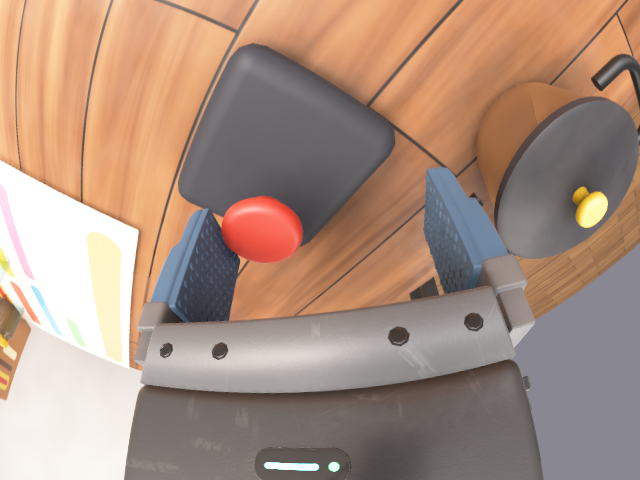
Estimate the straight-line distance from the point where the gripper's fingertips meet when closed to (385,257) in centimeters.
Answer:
15.4

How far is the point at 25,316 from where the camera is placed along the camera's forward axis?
0.446 m

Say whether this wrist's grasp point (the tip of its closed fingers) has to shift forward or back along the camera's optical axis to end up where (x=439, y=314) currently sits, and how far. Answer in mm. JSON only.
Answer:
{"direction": "back", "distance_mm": 70}

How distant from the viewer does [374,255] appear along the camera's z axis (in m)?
0.267

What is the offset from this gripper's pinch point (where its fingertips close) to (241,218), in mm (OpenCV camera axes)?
(-34, 0, -11)

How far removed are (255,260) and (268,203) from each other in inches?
1.35

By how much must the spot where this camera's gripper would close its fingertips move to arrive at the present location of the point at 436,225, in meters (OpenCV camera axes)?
(0.046, 0.004, -0.020)

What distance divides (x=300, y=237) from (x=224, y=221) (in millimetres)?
35

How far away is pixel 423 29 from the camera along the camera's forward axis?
12.8 cm

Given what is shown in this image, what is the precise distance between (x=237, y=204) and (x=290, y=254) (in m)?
0.035

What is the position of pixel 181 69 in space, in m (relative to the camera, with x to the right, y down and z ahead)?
(-0.085, -0.105, 0.143)

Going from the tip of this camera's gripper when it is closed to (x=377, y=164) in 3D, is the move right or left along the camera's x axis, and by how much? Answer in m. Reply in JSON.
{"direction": "right", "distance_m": 0.034}

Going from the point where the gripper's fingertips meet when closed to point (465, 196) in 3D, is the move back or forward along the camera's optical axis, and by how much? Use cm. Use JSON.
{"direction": "back", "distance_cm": 3.6}

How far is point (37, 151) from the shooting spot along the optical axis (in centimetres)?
16.7

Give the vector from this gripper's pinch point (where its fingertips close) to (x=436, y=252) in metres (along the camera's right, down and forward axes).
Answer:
(0.049, 0.015, -0.014)

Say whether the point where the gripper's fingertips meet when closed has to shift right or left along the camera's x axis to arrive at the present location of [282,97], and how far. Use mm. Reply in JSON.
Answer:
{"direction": "left", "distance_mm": 20}

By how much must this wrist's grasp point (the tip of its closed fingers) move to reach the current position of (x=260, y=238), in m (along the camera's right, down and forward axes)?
(-0.027, 0.009, -0.002)

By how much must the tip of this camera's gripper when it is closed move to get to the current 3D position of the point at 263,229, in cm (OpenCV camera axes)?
(-2.5, 0.5, -0.6)

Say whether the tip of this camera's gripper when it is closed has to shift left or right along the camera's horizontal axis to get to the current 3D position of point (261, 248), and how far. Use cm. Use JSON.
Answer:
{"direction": "left", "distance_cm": 2.8}

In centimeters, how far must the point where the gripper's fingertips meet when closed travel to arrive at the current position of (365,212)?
10.5
